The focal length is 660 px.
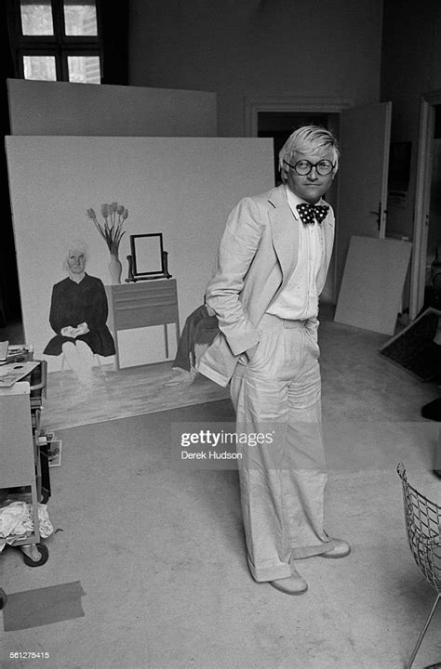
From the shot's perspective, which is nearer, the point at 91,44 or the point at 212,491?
the point at 212,491

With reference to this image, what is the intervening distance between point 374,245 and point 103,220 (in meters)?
2.98

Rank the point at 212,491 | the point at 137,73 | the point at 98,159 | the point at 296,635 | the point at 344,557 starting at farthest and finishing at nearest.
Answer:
the point at 137,73
the point at 98,159
the point at 212,491
the point at 344,557
the point at 296,635

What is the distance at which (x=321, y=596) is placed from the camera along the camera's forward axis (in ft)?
7.84

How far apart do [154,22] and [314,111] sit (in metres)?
1.72

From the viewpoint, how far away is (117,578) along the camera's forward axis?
8.20 feet

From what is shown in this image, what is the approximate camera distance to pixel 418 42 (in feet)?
18.9

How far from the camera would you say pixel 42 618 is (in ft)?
7.48

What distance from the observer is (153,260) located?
14.4 feet

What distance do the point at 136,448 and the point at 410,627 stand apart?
1.78m

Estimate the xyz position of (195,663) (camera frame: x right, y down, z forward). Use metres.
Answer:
(-0.08, 1.03, 2.08)

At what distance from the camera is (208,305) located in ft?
7.54

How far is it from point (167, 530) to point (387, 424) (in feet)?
5.37

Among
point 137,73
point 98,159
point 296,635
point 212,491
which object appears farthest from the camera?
point 137,73

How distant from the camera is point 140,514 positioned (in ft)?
9.65

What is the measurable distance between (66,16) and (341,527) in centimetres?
576

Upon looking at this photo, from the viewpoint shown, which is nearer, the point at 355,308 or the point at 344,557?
the point at 344,557

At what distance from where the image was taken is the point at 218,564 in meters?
2.58

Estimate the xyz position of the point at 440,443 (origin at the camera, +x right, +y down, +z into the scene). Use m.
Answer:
(1.08, 0.53, 3.25)

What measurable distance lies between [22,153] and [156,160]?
850 mm

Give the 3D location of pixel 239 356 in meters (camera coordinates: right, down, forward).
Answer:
(0.07, 0.08, 2.28)

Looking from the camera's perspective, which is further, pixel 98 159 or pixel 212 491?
pixel 98 159

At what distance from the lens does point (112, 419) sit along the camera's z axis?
3.97 meters
